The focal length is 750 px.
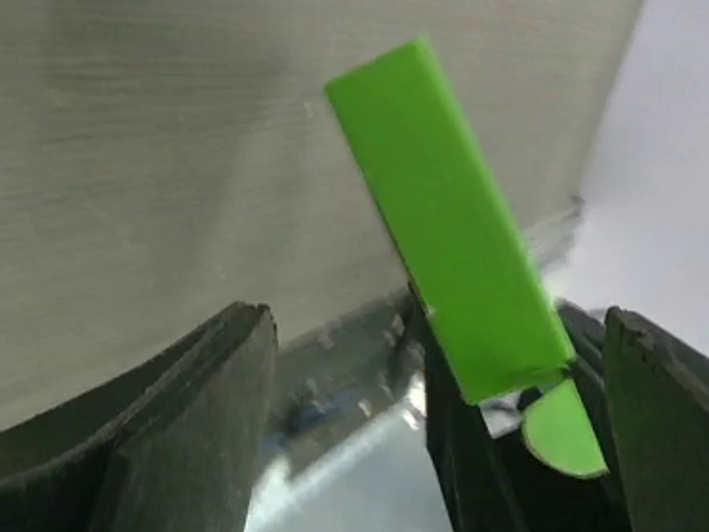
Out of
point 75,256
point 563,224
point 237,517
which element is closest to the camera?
point 237,517

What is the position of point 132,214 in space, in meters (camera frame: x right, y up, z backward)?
(-0.074, 0.018, -0.265)

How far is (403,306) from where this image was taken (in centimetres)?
49.8

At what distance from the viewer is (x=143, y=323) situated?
295 millimetres

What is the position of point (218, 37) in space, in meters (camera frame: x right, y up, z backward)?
(-0.046, 0.078, -0.259)

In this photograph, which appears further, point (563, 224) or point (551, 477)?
point (563, 224)

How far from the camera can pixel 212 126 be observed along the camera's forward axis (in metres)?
0.277

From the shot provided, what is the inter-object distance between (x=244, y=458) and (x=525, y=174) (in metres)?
0.517

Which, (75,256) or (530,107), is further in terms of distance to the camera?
(530,107)

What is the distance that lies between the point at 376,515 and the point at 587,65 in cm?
42.6

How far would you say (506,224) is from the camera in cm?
16.4

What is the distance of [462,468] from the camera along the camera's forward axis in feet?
0.755

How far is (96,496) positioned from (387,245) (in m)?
0.373

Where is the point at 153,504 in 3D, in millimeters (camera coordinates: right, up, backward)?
(-23, -27, -91)

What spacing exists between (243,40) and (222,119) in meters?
0.029

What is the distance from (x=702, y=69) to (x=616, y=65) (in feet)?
0.321

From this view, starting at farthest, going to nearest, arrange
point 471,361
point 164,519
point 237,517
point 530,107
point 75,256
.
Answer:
1. point 530,107
2. point 75,256
3. point 471,361
4. point 237,517
5. point 164,519

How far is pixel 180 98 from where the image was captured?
0.258 metres

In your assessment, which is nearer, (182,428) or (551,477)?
(182,428)

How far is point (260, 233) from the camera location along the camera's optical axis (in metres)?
0.331

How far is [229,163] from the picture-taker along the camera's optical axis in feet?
0.964

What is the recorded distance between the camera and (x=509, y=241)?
0.164 metres

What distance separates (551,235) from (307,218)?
1.527ft
